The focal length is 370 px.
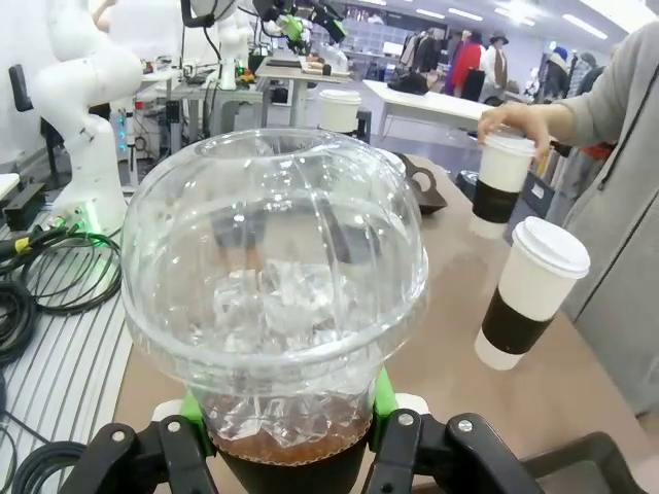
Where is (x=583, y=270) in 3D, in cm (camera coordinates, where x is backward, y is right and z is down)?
(-30.1, 24.4, 1.3)

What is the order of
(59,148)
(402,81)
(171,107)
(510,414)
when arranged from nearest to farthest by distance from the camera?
1. (510,414)
2. (402,81)
3. (171,107)
4. (59,148)

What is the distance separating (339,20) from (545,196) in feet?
10.367

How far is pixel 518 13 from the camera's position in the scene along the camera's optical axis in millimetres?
4367

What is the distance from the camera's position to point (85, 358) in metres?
0.478

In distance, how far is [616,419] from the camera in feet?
1.095

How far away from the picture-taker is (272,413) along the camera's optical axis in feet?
0.316

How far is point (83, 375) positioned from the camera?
45.3 centimetres

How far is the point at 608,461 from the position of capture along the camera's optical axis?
0.892 feet

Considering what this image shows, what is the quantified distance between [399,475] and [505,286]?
325mm

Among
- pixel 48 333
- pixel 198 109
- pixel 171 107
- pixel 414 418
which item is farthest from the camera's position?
pixel 198 109

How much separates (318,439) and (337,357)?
1.36 inches

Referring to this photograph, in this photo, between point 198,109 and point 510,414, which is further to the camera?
point 198,109

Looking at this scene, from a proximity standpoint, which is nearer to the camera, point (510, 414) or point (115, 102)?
point (510, 414)

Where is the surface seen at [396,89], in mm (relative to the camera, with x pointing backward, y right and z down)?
(-2037, 397, -994)

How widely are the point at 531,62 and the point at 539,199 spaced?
336.7 cm

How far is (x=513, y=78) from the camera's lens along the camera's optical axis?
503.5 centimetres

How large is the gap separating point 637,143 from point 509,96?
17.457ft

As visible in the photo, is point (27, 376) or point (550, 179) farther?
point (550, 179)

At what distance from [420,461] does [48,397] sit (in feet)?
1.816

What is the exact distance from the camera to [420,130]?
15.067ft

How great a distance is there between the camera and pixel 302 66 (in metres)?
2.360

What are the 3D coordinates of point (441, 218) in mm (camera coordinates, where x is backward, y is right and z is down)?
(-696, 215, -73)
